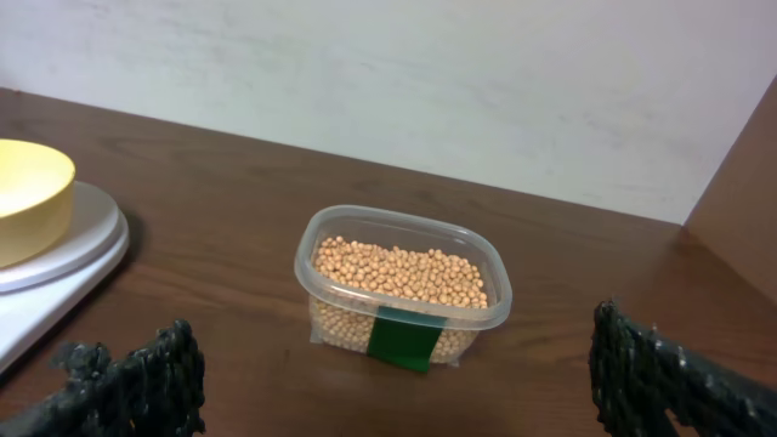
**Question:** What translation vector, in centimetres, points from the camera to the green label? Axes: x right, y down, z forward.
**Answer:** 1.3, 8.7, 27.6

